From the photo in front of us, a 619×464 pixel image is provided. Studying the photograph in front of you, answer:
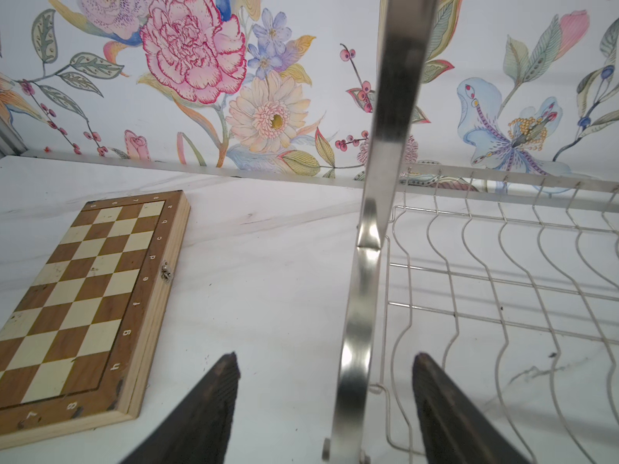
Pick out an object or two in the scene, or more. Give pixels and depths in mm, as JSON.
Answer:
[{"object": "folded chessboard", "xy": [76, 305], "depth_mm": 252}]

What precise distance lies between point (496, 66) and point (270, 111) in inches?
12.09

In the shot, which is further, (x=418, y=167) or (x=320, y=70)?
(x=418, y=167)

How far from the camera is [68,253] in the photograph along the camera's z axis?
11.60 inches

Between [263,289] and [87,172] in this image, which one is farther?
[87,172]

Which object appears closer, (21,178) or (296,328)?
(296,328)

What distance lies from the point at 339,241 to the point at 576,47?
341mm

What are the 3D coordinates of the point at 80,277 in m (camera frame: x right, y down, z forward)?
(-0.228, 0.042, 0.273)

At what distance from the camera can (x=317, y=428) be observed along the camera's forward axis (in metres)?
0.206

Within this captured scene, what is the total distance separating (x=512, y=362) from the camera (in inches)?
8.79

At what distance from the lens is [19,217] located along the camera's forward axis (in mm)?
387

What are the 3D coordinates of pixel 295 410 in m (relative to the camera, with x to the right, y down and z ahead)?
(-0.011, 0.132, 0.214)

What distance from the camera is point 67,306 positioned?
0.252 m

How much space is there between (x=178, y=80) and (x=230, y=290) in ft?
1.036

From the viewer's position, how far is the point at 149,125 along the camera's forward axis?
0.456 m

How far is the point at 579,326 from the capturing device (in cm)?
23.8

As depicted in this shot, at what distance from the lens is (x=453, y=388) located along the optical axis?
7.3 centimetres

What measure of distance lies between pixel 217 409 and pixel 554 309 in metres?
0.322
